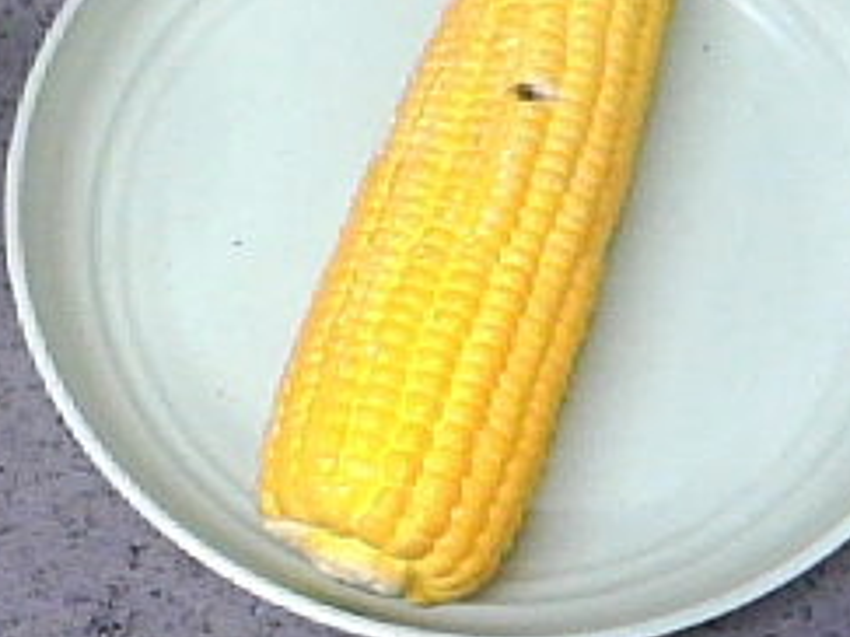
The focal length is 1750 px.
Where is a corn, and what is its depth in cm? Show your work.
Position in the image: (428, 376)
Edge pixels: (389, 142), (615, 227)
Size in pixels = √((615 - 389)² + (227 - 142)²) = 241 px
Real size ≈ 4.5 cm
Depth = focal length · real size / size in pixels = 1750 · 4.5 / 241 = 32.7 cm
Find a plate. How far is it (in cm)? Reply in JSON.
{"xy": [792, 323], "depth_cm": 35.2}
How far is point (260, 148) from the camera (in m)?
0.377
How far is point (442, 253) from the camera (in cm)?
31.7
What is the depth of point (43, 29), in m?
0.402
